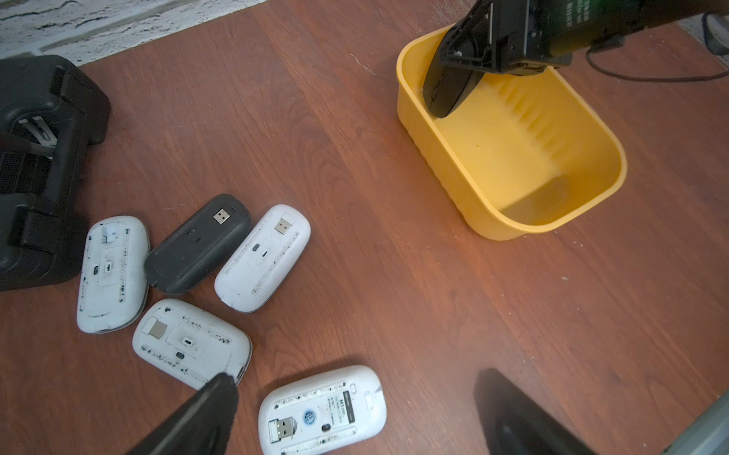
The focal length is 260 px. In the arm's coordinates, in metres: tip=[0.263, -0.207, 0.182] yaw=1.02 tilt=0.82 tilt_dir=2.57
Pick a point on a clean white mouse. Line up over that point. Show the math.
Clean white mouse: at (249, 278)
Spot straight below the gripper: (356, 348)
Error right in the image ≈ -0.105 m
Error up in the image ≈ 0.061 m
Image right, in the arm's axes = (cos(yaw), sin(yaw)) = (cos(1.02), sin(1.02)) = (0.523, 0.852)
Image up, in the arm's axes = (-sin(yaw), cos(yaw)) = (-0.852, 0.523)
Move = error right · image right + error up · image up = -0.105 · (0.523, 0.852) + 0.061 · (-0.852, 0.523) = (-0.107, -0.058) m
New position = tip + move = (0.263, -0.207) + (-0.107, -0.058) = (0.156, -0.265) m
Distance to move = √((-0.107)² + (-0.058)²) = 0.122 m
Lined up to begin with (within 0.02 m)? 0.122 ≥ 0.02, so no
